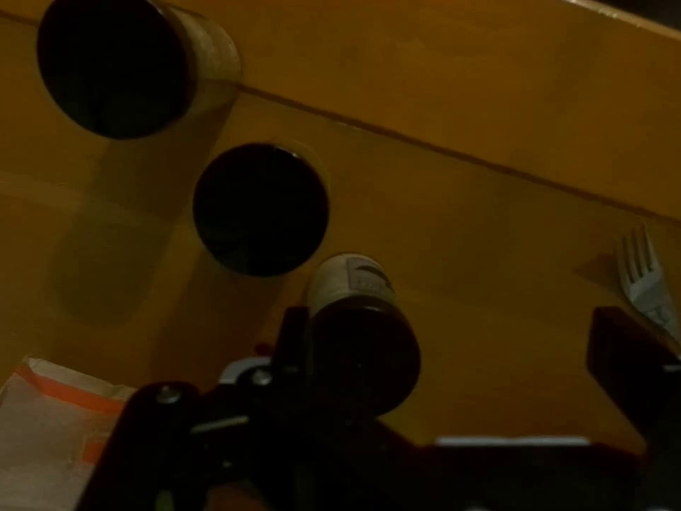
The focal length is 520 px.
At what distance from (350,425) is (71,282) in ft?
0.74

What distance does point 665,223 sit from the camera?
26.6 centimetres

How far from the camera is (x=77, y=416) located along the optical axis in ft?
0.82

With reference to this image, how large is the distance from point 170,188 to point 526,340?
0.20 metres

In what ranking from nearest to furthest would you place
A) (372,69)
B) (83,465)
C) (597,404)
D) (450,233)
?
(83,465), (372,69), (450,233), (597,404)

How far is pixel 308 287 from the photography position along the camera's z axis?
0.835ft

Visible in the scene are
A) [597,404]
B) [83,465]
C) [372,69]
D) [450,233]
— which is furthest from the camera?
[597,404]

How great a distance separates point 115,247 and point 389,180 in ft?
0.46

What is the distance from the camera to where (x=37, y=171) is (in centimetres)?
25.6

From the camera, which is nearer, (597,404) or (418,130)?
(418,130)

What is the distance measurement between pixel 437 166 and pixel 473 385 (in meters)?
0.12

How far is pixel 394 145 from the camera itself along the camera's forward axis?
254mm

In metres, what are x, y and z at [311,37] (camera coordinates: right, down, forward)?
(-0.013, -0.101, 0.242)

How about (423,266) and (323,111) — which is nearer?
(323,111)

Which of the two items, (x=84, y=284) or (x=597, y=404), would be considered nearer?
(x=84, y=284)

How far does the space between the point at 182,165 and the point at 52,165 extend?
0.06 metres

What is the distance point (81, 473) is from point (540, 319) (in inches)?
9.01

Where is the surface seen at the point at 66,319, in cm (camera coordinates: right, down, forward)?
(-14.2, 3.3, 27.3)

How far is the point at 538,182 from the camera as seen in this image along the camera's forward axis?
0.26 metres

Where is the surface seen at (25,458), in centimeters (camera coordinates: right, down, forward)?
(-12.5, 8.1, 21.0)

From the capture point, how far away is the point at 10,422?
227 millimetres

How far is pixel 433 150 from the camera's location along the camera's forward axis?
10.05 inches

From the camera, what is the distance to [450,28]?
0.24 meters
